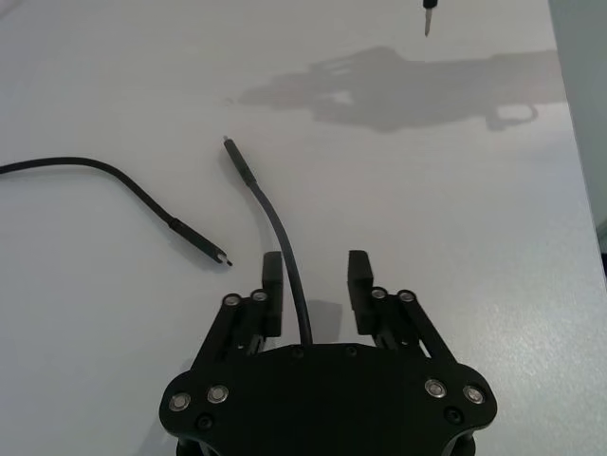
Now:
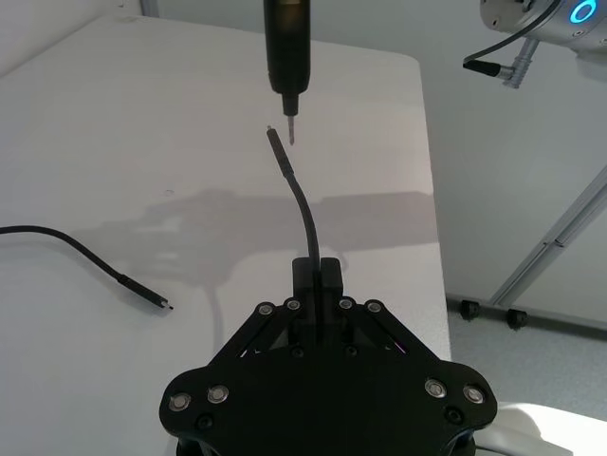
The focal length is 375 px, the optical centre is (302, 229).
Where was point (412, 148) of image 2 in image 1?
[528, 37]
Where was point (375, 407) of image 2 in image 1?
on the gripper
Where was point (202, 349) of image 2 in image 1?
hidden
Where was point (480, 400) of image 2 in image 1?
on the gripper
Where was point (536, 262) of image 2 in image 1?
out of view
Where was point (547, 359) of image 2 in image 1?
out of view
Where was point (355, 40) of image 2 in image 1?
out of view
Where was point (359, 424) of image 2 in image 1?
on the gripper
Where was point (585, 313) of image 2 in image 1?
out of view
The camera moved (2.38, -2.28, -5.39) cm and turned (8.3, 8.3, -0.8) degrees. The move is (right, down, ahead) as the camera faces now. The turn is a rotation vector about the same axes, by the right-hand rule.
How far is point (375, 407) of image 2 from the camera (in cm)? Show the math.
Match in image 1: it moves with the camera, so can't triangulate
Estimated depth ≈ 9.7 cm
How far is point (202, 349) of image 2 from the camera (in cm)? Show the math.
Match in image 1: hidden, so can't triangulate
Estimated depth ≈ 23.1 cm
